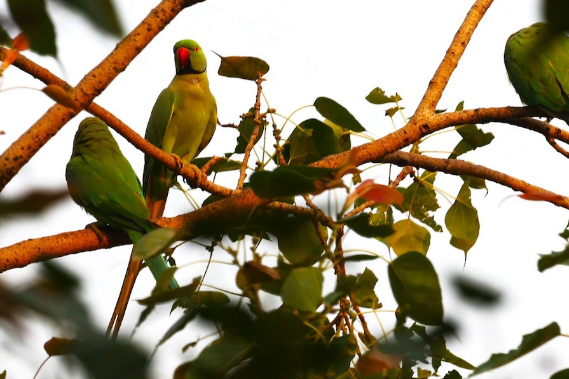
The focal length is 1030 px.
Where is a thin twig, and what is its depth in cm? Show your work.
Pixel: (254, 132)
Edges: (240, 189), (262, 75)
Size in the image = √((262 - 240)² + (189 - 75)²) = 116 px
True size ≈ 19.1 cm
Depth = focal length × true size / size in the image = 1030 × 19.1 / 116 = 169.6 cm
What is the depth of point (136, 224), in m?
1.941
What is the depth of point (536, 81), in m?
2.336
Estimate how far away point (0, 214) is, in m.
0.874
